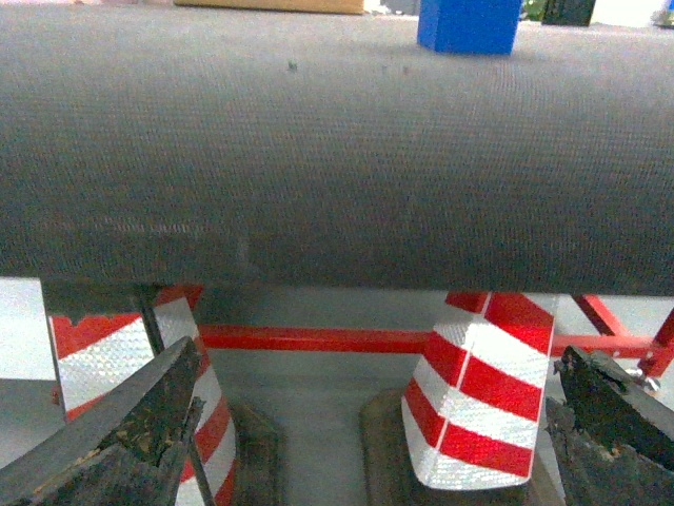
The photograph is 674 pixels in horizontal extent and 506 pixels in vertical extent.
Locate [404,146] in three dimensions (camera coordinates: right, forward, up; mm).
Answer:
(19, 143, 39)

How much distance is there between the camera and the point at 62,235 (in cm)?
14.5

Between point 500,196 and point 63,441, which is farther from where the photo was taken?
point 500,196

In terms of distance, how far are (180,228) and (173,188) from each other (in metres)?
0.01

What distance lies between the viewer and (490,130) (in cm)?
14.7

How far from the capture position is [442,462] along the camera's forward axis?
69.0 cm

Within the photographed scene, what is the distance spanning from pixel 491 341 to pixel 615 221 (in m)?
0.48

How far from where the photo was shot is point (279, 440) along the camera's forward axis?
0.85m

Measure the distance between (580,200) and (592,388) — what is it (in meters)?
0.07

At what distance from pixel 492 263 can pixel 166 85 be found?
0.445ft

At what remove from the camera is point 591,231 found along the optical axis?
145 millimetres

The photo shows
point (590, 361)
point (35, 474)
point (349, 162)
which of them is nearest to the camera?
point (35, 474)

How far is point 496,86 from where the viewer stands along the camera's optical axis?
0.548 ft

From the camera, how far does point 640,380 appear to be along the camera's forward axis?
3.539 ft

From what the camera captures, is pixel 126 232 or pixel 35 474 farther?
pixel 126 232

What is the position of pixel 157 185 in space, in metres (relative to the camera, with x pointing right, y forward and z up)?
(-0.063, 0.142, 0.026)

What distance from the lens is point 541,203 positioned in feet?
0.47

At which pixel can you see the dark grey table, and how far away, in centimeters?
[317,157], 14.2 centimeters
